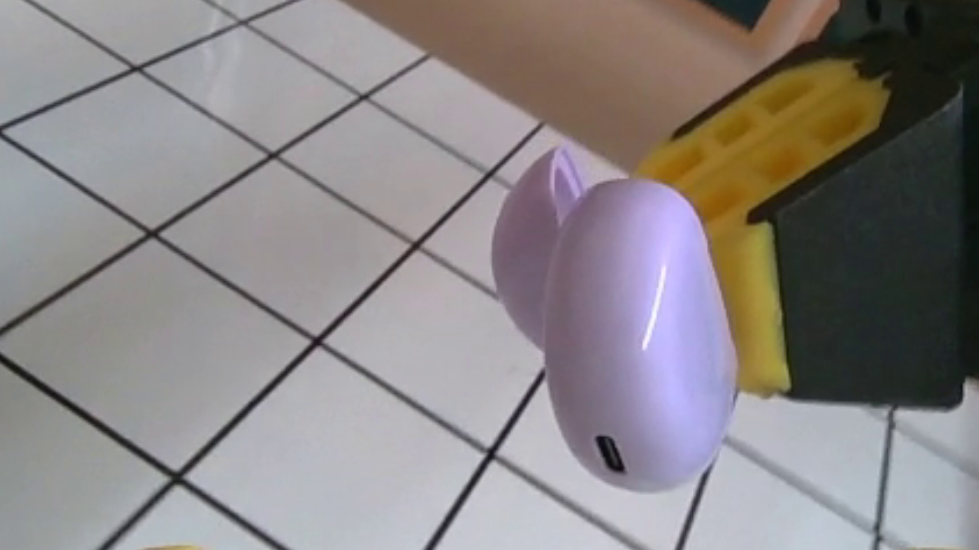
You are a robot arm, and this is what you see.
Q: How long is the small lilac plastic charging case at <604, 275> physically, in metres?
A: Estimated 0.056 metres.
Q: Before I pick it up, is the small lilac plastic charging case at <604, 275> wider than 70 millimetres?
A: no
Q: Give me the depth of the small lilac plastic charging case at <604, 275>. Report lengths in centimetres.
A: It's about 12.5 centimetres away.
